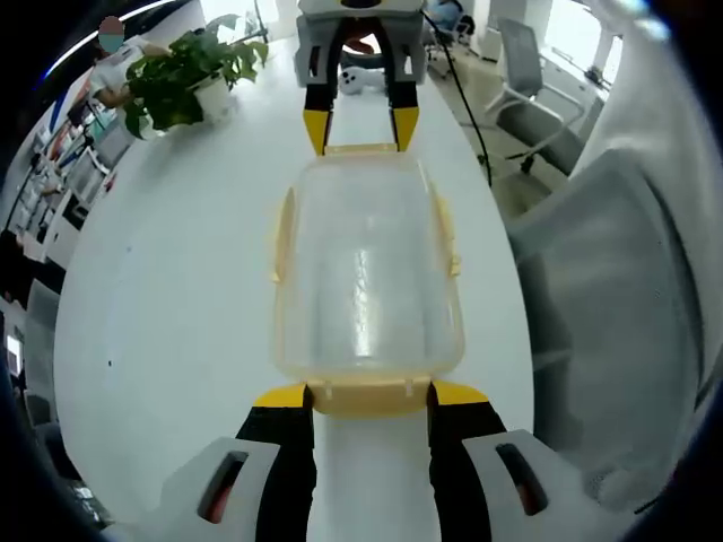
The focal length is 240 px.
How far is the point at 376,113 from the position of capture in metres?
0.36

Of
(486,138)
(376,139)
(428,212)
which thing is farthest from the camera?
(486,138)

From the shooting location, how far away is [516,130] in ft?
2.57

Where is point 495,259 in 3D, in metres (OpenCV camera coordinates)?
(0.140, -0.014, 0.237)

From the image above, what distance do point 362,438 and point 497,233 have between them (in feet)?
0.85

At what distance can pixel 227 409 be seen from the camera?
0.18 meters

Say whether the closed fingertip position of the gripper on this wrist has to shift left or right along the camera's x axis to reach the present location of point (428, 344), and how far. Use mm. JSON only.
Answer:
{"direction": "right", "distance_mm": 50}

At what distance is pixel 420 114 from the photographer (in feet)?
1.17

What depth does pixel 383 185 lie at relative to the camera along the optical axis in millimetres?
235

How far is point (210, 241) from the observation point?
0.864 ft

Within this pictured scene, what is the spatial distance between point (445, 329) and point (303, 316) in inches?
4.56

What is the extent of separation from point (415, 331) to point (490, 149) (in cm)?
170.4

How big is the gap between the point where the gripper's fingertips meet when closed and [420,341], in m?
0.07

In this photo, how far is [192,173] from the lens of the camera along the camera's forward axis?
33.2cm

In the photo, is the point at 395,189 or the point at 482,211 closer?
the point at 395,189

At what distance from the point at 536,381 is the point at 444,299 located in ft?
0.52

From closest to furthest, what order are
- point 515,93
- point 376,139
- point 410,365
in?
point 410,365
point 376,139
point 515,93

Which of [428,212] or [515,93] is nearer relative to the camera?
[428,212]

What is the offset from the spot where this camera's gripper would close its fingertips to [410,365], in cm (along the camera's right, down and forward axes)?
(3.5, 2.1, 4.9)

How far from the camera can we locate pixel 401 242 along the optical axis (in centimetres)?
21.1

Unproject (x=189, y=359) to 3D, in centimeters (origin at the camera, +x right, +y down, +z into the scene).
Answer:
(-20.2, 9.9, 20.2)

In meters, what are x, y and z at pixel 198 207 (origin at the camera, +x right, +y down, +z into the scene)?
(-0.260, -0.099, 0.291)

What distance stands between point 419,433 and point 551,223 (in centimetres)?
25.4

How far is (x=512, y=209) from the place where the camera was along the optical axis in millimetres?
1143

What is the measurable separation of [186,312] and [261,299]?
0.359ft

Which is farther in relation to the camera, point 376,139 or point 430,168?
point 376,139

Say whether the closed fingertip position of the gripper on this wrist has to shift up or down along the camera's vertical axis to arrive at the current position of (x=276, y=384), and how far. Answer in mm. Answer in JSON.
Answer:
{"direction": "down", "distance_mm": 54}
